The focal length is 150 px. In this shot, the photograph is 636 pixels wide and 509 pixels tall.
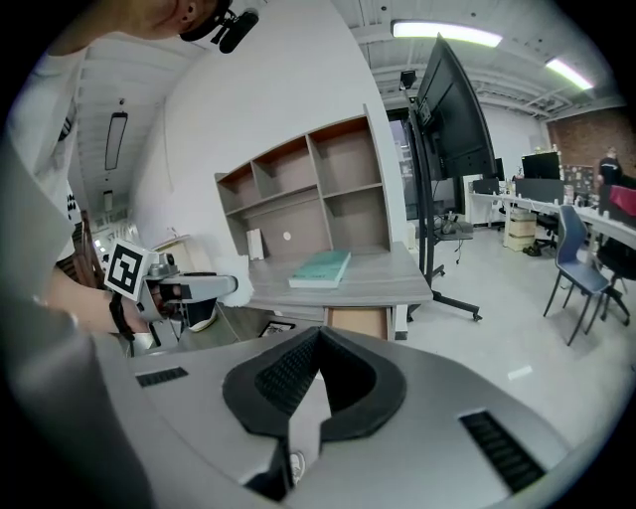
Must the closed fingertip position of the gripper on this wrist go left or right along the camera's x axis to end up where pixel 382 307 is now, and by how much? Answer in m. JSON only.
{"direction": "right", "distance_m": 0.201}

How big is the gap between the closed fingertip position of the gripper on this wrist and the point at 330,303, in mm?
281

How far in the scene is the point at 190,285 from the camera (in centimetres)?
15.2

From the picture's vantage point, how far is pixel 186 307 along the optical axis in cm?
16.1

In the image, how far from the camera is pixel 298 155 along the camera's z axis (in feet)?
2.24

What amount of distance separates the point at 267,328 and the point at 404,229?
1008 millimetres

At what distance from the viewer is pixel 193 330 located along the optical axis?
93.9cm

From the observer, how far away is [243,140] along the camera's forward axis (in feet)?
2.35

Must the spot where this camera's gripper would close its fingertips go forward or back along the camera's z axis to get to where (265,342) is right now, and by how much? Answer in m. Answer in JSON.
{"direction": "back", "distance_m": 0.026}

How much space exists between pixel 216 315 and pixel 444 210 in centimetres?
425.1

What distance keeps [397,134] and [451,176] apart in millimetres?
2803

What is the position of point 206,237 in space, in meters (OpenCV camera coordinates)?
(-1.021, -0.131, 1.143)

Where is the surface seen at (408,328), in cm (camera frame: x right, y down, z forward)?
(65.1, 56.5, 93.3)

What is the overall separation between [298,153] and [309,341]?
2.687 feet

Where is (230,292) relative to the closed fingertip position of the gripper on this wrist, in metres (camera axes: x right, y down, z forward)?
(-0.121, 0.005, 0.082)

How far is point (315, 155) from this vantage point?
0.58 meters

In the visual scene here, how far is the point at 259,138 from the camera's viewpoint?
68.9cm

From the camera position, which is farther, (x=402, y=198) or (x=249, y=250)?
(x=249, y=250)

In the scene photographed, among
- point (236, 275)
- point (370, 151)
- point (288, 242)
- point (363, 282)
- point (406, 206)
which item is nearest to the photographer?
point (236, 275)

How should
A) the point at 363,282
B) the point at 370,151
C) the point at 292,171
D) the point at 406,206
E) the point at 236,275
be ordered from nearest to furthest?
the point at 236,275, the point at 363,282, the point at 370,151, the point at 292,171, the point at 406,206

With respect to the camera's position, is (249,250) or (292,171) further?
(249,250)

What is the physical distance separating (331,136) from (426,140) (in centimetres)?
74.2

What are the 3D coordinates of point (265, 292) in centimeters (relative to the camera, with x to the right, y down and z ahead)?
(-19.3, 14.6, 50.2)

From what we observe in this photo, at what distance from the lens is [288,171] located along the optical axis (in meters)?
0.73

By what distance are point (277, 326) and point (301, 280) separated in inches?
24.91

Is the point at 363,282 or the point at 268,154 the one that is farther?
the point at 268,154

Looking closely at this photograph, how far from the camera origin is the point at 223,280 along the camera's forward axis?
182mm
